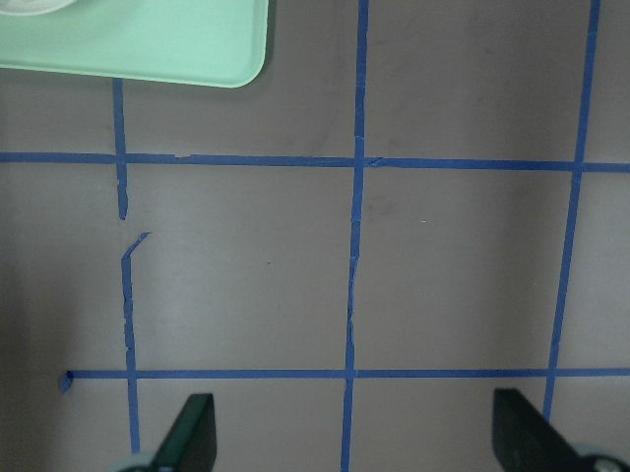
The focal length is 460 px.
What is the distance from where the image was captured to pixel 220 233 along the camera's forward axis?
1.591 ft

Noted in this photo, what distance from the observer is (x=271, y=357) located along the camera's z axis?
20.12 inches

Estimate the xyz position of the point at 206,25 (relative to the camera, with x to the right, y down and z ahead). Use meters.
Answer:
(-0.108, -0.209, 0.447)

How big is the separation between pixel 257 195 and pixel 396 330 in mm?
216

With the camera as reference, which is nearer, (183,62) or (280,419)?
(183,62)

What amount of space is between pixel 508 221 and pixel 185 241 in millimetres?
349

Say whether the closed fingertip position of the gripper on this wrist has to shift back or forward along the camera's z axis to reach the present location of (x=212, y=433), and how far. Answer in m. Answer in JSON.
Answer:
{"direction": "back", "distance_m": 0.018}

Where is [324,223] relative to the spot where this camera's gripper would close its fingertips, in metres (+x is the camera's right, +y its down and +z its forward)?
(-0.004, -0.073, 0.328)

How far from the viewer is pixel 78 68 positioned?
0.448 metres

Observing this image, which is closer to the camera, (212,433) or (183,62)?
(212,433)

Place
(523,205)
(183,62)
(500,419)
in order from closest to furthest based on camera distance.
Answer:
(500,419)
(183,62)
(523,205)

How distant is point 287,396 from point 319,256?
167 mm

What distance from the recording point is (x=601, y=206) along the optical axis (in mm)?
501

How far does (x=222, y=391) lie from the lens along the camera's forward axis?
515mm

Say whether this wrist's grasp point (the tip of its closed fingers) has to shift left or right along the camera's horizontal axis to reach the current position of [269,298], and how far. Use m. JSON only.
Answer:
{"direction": "left", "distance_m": 0.064}

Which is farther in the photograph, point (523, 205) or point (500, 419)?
point (523, 205)

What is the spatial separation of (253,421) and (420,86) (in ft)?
1.351

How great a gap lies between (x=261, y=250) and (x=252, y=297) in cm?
5.3

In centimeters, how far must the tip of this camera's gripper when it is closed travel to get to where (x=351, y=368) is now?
37.0

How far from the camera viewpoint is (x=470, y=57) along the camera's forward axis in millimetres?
467

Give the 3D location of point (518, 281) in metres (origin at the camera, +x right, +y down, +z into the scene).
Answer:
(0.226, 0.049, 0.512)

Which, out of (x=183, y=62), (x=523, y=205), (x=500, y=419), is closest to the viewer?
(x=500, y=419)

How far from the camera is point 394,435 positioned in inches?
21.08

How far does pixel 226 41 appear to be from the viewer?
1.479 ft

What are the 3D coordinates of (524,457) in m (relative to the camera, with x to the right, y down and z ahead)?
(0.056, 0.060, 0.123)

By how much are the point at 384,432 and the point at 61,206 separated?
435 millimetres

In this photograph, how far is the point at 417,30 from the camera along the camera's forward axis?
46.0 centimetres
